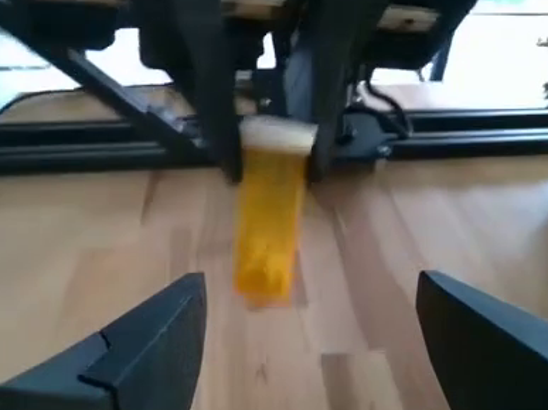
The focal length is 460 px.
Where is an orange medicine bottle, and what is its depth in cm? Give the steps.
Location: (276, 139)
Edge pixels: (238, 207), (300, 217)
Apparent size = √((300 - 238)² + (217 - 207)²) = 63 px
Physical size ≈ 2.1 cm
Depth = focal length · physical size / apparent size = 460 · 2.1 / 63 = 15.3 cm
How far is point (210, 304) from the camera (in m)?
0.332
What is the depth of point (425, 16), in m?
0.207
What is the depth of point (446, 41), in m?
0.219
